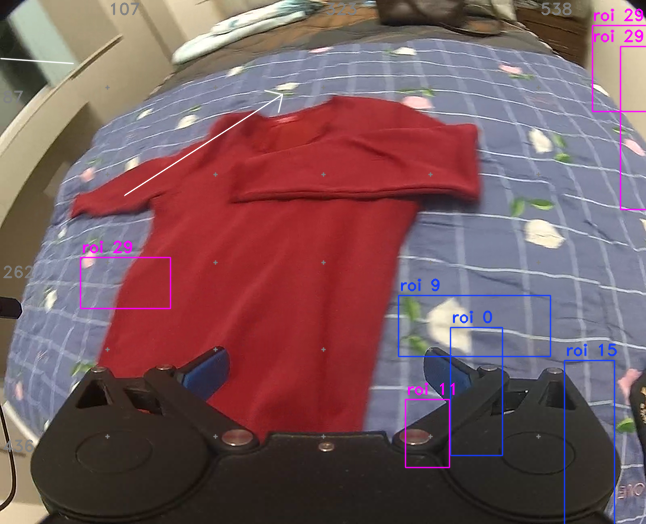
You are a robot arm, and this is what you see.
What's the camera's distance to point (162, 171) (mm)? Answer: Approximately 502 millimeters.
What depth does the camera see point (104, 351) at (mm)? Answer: Approximately 341 millimeters.
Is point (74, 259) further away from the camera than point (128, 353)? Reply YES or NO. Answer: YES.
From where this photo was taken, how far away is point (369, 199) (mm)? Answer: Approximately 349 millimeters.
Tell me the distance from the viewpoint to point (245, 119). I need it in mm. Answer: Approximately 471 millimeters.
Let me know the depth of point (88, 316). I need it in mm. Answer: Approximately 399 millimeters.
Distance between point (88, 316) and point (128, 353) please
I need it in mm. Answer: Approximately 169 millimeters.
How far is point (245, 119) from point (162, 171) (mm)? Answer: Approximately 196 millimeters.
